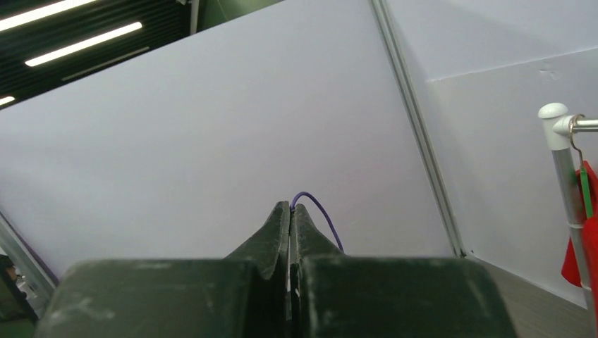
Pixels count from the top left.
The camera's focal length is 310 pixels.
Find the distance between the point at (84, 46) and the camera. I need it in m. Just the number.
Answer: 2.755
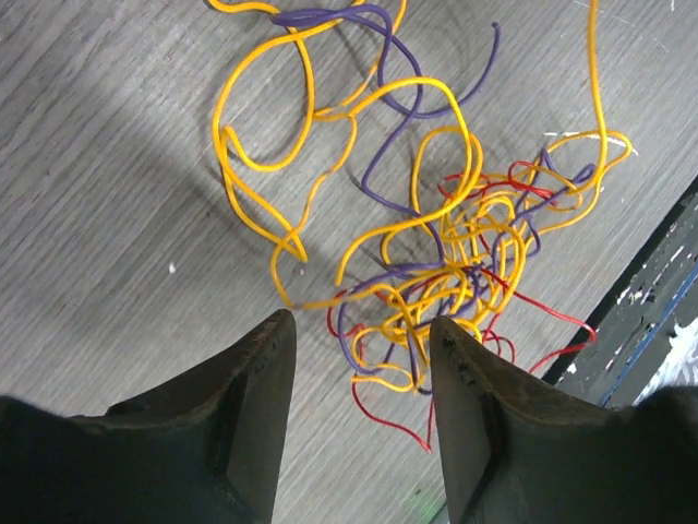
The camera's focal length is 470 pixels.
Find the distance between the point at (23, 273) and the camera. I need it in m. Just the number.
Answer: 0.134
